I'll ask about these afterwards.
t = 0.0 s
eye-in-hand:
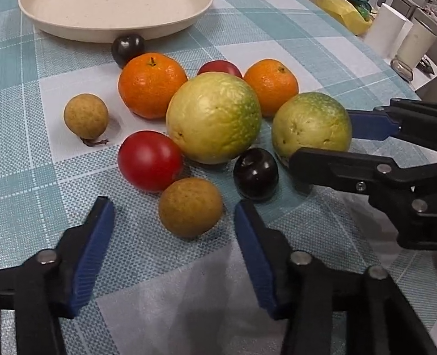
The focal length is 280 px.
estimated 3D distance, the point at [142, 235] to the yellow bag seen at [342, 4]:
31.9 inches
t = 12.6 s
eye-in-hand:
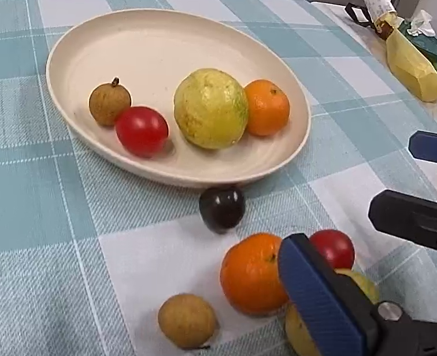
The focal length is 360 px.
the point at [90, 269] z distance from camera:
7.8 inches
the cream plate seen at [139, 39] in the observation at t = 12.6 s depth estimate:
13.6 inches
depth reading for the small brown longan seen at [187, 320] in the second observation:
6.8 inches
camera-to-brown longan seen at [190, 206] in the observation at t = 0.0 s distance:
5.1 inches
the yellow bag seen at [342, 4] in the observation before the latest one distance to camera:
24.5 inches
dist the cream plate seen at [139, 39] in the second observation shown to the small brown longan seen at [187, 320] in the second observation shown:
11.2 inches
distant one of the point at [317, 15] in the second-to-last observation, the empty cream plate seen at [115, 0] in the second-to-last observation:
the point at [317, 15] in the second-to-last observation
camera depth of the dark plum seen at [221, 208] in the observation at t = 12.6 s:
9.0 inches
